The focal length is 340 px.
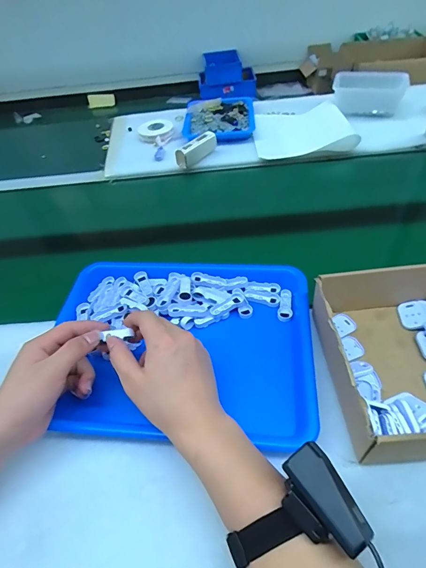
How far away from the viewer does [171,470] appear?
13.87 inches

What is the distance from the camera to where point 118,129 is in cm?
92.8

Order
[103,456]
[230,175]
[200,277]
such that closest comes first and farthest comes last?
1. [103,456]
2. [200,277]
3. [230,175]

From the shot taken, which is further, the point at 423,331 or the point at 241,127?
the point at 241,127

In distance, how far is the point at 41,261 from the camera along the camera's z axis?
0.664 m

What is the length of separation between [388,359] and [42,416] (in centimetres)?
38.8

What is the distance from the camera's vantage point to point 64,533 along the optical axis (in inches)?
12.76

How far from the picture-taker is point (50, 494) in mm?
347

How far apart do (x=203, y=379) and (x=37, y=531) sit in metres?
0.213

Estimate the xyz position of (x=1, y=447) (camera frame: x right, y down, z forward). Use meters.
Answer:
(-0.203, 0.156, 0.328)

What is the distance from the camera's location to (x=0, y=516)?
13.17 inches

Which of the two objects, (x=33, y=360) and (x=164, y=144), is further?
(x=164, y=144)

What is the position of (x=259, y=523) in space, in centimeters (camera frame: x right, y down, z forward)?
(3.5, 18.0, 25.9)

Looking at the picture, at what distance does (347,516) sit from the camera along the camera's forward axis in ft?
0.780

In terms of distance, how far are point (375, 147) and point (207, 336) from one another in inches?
22.77

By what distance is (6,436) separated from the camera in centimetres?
32.7

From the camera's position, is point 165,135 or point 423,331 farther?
point 165,135

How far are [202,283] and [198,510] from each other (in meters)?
0.277

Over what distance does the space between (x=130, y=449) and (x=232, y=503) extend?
0.145m

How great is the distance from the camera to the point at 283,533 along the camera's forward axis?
0.252 metres

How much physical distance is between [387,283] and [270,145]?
48.4cm

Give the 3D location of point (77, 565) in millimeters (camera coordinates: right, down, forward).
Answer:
(-121, 252, 306)

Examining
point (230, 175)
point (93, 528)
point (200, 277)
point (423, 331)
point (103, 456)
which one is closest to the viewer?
point (93, 528)
